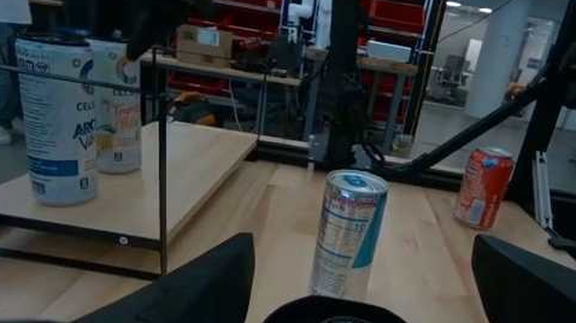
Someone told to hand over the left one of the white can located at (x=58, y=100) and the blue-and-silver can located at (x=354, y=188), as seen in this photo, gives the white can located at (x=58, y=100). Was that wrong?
no
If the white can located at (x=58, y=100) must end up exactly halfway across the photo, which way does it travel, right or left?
right
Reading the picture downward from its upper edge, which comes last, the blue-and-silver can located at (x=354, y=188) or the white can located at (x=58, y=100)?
the blue-and-silver can
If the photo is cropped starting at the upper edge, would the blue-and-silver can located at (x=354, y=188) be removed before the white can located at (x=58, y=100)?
no
